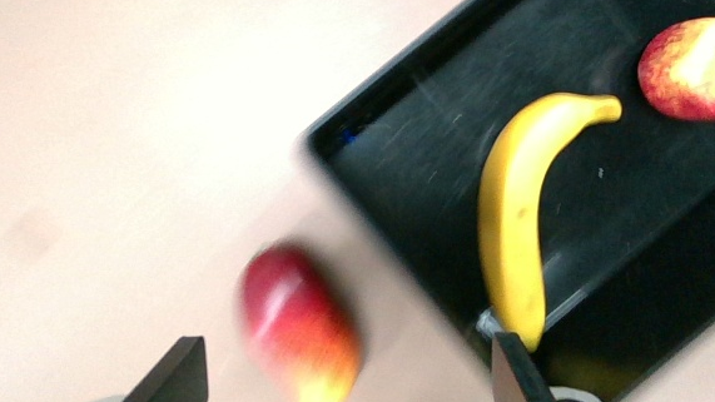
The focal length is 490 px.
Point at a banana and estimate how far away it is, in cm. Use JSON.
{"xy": [547, 124], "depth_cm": 31.9}
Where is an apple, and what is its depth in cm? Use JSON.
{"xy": [706, 69], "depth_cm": 30.9}
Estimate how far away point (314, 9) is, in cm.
35.1
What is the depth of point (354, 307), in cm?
36.8
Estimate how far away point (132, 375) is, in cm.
36.0
